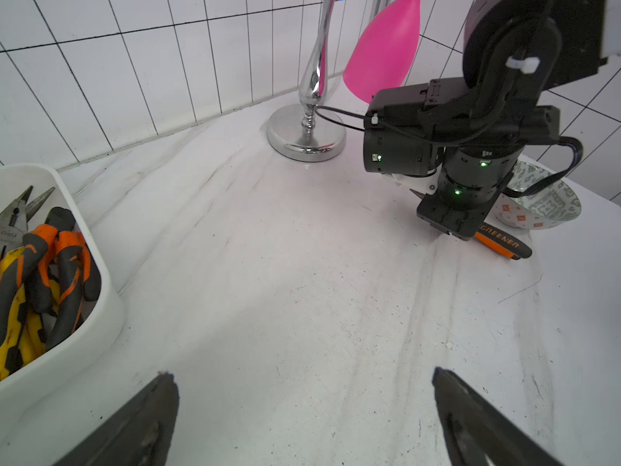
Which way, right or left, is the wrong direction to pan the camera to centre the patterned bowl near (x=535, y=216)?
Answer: left
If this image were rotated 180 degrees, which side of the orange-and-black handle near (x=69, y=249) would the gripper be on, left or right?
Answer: left
